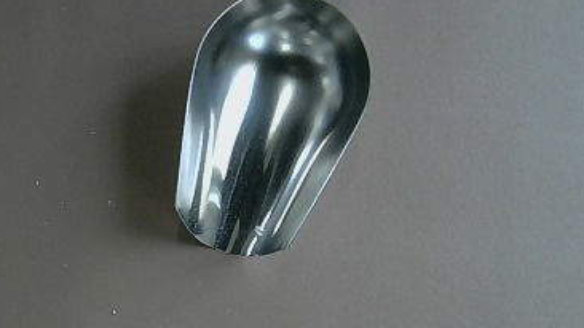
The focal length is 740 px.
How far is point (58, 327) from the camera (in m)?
0.419
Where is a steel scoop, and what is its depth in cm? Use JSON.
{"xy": [267, 131], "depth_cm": 40.8}
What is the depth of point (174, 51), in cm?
43.9
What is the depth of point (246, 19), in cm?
40.1
